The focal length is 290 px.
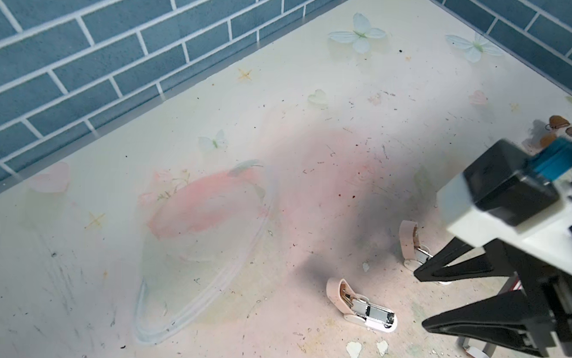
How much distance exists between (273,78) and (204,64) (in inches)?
5.24

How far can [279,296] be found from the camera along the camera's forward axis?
1.151 ft

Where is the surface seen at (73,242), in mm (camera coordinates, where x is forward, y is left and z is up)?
(377, 278, -79)

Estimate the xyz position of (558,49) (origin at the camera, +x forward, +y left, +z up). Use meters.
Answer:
(0.614, -0.546, 0.236)

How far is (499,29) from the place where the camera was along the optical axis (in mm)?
679

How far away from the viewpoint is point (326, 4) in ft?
2.252

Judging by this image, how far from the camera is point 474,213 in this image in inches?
5.74

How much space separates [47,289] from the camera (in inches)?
13.57

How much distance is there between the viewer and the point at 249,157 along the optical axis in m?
0.458

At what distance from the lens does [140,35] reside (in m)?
0.463

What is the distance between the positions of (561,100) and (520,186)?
600 mm

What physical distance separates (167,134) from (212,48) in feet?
0.604

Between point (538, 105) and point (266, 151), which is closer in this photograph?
point (266, 151)

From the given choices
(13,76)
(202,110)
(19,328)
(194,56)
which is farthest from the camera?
(194,56)

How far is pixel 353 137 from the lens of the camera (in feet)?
1.605

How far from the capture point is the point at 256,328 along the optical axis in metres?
0.329

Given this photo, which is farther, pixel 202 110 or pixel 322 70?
pixel 322 70

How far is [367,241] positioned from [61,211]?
0.421m

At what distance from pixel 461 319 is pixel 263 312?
218mm

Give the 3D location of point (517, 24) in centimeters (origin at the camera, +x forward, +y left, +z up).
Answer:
(65.0, -48.4, 29.4)

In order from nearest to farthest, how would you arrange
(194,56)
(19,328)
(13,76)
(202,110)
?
(19,328), (13,76), (202,110), (194,56)

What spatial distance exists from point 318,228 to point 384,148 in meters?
0.176

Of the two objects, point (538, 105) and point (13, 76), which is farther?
point (538, 105)
